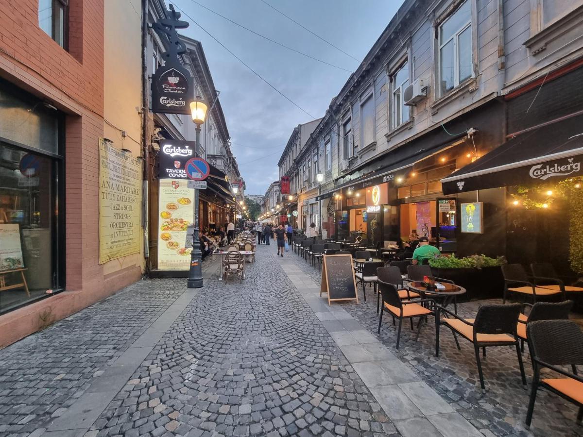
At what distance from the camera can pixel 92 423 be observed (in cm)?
231

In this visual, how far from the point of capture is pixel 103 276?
237 inches

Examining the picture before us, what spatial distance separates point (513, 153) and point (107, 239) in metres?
9.18

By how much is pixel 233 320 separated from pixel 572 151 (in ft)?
19.8

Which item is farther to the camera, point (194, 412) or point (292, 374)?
point (292, 374)

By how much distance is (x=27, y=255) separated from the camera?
15.3 feet

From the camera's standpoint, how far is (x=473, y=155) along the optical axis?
677 cm

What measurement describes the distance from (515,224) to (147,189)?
1058cm

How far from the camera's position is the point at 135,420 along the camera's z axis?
2.36 meters

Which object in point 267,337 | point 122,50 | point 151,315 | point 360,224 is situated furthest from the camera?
point 360,224

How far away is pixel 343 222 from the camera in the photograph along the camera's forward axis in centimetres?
1694

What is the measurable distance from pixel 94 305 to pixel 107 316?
958mm

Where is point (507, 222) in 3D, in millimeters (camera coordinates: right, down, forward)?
(5271, 101, 5941)

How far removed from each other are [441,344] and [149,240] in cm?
879

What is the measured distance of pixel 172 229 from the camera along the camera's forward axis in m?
8.23

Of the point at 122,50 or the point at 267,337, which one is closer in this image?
the point at 267,337

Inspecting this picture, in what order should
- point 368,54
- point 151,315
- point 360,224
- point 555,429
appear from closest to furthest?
point 555,429
point 151,315
point 368,54
point 360,224

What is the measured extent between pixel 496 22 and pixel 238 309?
30.9 ft

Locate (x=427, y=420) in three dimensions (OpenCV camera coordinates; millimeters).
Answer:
(1301, 1931, 2328)

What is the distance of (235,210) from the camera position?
3438 cm

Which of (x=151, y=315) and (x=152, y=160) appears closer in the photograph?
(x=151, y=315)

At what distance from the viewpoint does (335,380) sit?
2949mm

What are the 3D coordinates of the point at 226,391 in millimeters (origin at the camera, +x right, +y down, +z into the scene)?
(-744, 1968, 2779)
